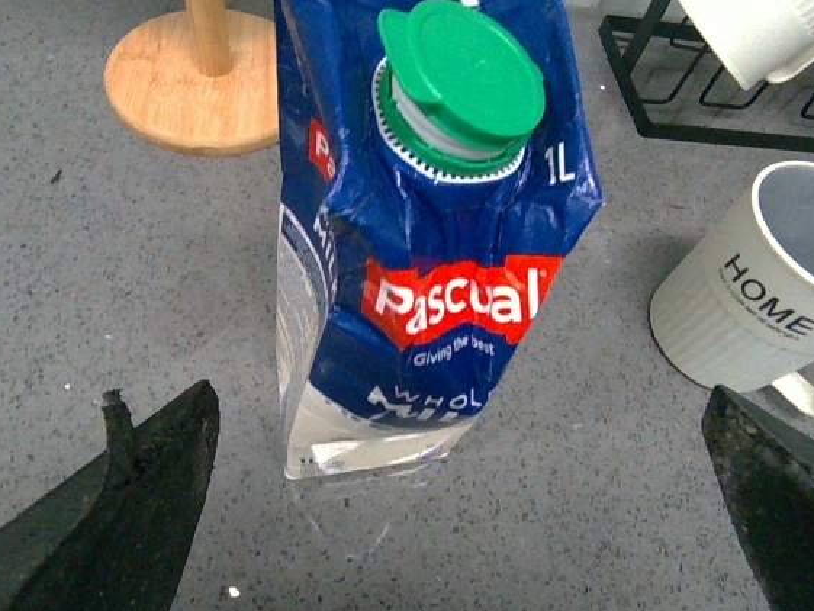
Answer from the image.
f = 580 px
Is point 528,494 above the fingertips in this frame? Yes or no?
No.

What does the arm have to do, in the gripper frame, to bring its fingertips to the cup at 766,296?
Right by 14.6 centimetres, then down by 5.5 centimetres, then forward by 13.5 centimetres.

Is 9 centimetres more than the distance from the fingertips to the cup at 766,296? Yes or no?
No.

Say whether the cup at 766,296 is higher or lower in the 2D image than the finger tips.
Higher.

